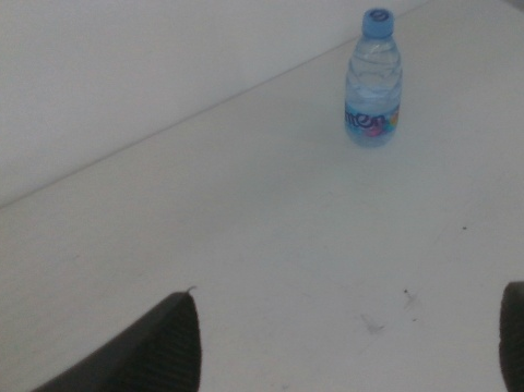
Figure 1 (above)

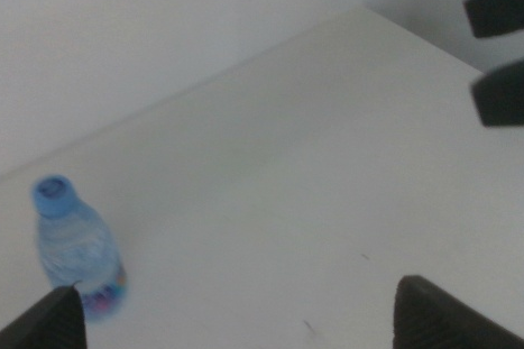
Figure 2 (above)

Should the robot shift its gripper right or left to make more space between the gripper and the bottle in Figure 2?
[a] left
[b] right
[b] right
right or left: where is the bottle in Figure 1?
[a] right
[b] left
[a] right
